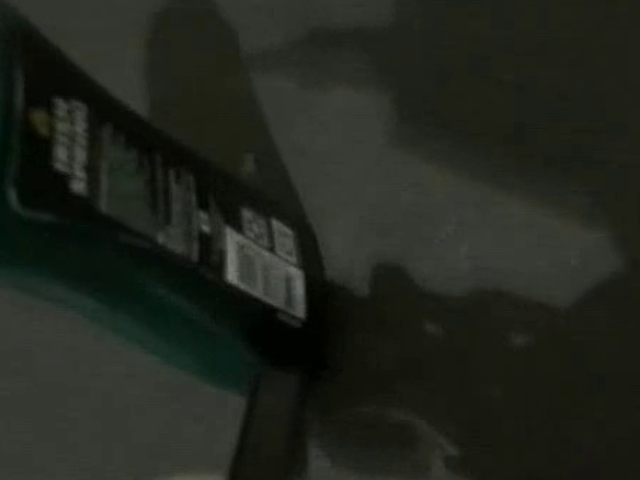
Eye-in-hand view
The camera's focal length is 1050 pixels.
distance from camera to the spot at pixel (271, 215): 23.9 cm
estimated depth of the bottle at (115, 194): 17.9 cm
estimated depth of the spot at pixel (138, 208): 18.4 cm
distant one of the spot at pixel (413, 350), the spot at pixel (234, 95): the spot at pixel (234, 95)
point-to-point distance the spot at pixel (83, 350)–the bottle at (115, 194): 11.9 cm
